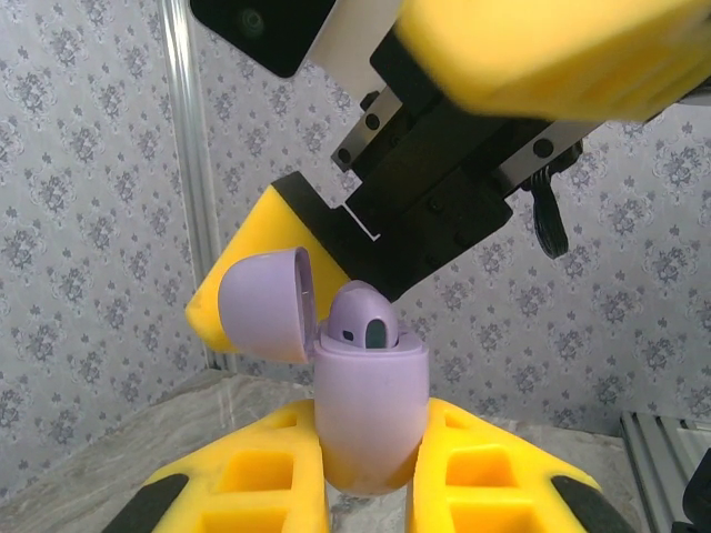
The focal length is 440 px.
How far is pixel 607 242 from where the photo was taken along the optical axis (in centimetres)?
60.4

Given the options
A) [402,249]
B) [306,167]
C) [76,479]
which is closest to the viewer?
[402,249]

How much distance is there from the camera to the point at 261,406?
2.318ft

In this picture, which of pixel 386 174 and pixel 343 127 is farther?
pixel 343 127

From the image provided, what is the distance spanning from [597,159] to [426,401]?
62.1 cm

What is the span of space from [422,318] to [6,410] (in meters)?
0.591

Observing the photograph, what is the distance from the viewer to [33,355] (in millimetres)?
575

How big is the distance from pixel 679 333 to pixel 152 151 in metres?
0.861

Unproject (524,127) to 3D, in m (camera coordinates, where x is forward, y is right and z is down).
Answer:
(0.131, 0.050, -0.042)

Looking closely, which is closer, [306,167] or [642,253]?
[642,253]

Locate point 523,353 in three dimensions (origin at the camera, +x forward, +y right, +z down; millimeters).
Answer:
(682, 256, 136)

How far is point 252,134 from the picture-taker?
2.522 ft

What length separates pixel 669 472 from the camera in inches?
20.49

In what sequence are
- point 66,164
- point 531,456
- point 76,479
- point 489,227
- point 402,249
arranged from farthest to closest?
point 66,164 → point 76,479 → point 402,249 → point 489,227 → point 531,456

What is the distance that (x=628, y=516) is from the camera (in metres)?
0.462

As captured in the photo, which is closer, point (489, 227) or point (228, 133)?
point (489, 227)

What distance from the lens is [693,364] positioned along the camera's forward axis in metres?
0.598

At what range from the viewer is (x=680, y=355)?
60.1 cm

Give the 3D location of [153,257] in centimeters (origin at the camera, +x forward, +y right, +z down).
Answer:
(75.5, -36.0, -1.8)

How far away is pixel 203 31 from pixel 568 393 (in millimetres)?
855

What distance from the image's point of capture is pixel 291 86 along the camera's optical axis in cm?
72.1

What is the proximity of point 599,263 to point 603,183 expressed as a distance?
4.39 inches
